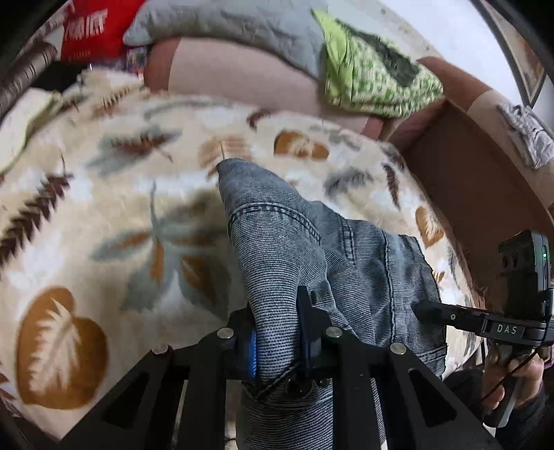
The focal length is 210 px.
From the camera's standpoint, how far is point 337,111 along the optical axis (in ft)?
1.776

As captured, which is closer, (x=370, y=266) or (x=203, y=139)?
(x=370, y=266)

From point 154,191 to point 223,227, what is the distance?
0.096 meters

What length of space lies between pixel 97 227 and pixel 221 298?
15.5 centimetres

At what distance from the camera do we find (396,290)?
0.538 ft

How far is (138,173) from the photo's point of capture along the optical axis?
0.222m

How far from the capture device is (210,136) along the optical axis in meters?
0.321

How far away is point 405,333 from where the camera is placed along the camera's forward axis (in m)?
0.145

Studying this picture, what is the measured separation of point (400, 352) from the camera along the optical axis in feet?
0.215

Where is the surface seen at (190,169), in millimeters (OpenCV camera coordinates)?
(-117, -93, 260)

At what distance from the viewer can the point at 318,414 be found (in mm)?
73

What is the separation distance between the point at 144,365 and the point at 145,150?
0.972 ft

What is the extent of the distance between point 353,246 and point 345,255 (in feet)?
0.060

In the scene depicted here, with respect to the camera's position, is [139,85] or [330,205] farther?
[139,85]

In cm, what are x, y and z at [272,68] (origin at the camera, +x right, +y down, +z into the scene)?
(-1.0, -44.7, 43.0)

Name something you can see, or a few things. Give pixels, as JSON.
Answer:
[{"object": "folded jeans", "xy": [311, 249]}]

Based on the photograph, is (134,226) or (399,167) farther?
(399,167)

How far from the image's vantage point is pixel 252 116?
16.61 inches
